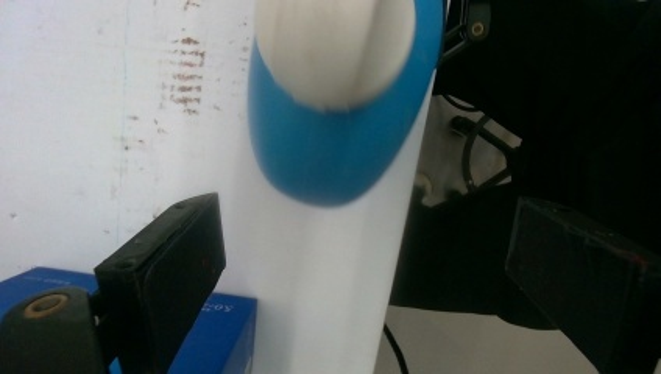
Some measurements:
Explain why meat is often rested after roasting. Resting lets the juices settle back through the meat so it stays moist when cut.
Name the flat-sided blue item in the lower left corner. A blue box
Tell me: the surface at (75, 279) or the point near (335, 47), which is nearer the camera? point near (335, 47)
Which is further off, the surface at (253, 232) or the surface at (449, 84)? surface at (449, 84)
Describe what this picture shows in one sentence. Two black gripper jaws are open over a white surface, with a rounded blue and white object at the top, a blue box at the lower left and a dark area on the right.
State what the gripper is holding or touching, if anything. Nothing; it's open
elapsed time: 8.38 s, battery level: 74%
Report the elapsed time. 8.38 s
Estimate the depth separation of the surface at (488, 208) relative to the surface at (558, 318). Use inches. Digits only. 15.0
